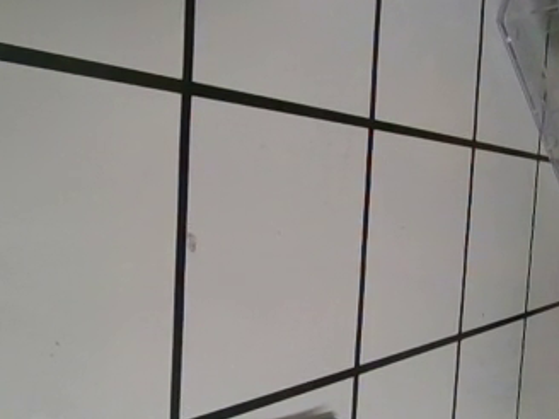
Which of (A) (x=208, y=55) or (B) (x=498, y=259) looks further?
(B) (x=498, y=259)

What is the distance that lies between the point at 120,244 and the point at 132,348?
2.9 centimetres

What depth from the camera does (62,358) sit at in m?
0.16

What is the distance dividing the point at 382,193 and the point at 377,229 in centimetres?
1.5

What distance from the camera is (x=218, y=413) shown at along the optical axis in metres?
0.21

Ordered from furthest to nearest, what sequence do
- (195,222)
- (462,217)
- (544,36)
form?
1. (544,36)
2. (462,217)
3. (195,222)

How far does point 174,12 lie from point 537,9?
25.3cm

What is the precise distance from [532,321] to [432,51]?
22.0 cm

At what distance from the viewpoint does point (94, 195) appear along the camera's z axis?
170mm

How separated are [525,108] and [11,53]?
0.32 metres

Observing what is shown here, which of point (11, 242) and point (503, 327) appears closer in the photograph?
point (11, 242)

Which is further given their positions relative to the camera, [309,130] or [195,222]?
[309,130]

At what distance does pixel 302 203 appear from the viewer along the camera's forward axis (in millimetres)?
238

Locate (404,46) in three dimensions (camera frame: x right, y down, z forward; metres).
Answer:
(0.052, -0.068, 0.287)

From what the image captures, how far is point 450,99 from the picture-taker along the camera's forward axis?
323 millimetres

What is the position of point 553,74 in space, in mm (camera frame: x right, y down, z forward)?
(161, -80, 404)

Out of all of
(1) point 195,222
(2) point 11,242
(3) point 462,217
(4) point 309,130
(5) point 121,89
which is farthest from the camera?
(3) point 462,217

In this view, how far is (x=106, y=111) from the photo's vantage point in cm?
17.2

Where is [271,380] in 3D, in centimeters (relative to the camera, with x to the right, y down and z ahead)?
(-0.3, 5.9, 23.1)

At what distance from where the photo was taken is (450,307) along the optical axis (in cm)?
33.9

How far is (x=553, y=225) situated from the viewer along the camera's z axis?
17.98 inches

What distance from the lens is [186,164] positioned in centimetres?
19.4
